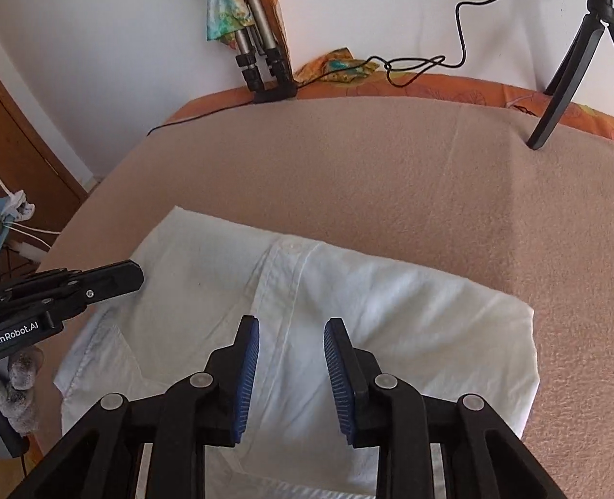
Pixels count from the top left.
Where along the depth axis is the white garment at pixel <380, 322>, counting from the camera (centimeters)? The white garment at pixel <380, 322> sits about 13.6 cm away.
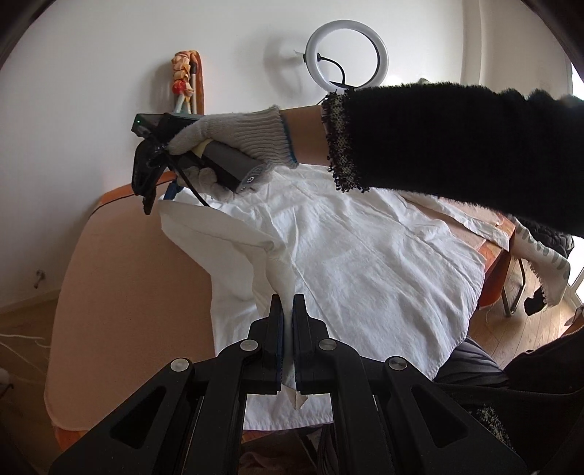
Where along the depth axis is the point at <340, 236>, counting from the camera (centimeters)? The point at <340, 236> sits about 33.3 cm away.
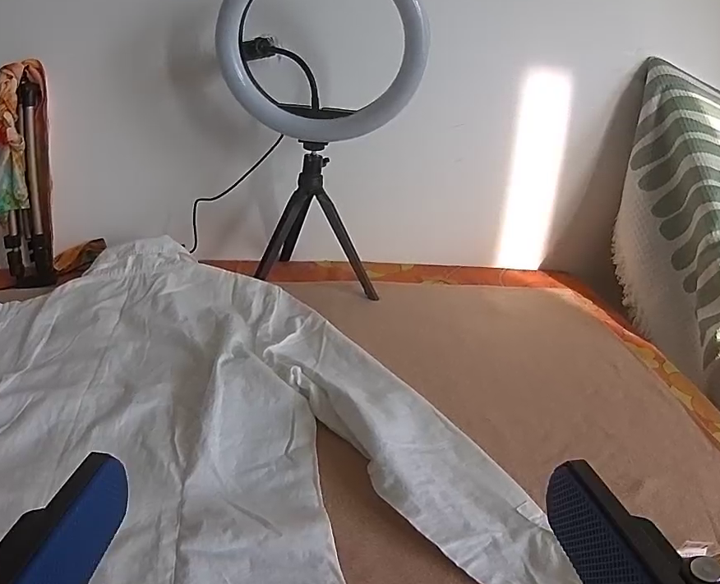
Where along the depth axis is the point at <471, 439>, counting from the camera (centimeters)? The point at <471, 439> sits about 42.4 cm away.
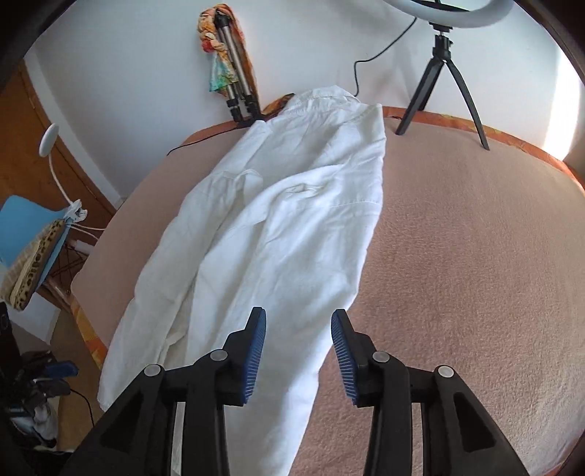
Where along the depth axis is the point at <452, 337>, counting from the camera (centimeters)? The point at <452, 337> sits about 13.8 cm away.
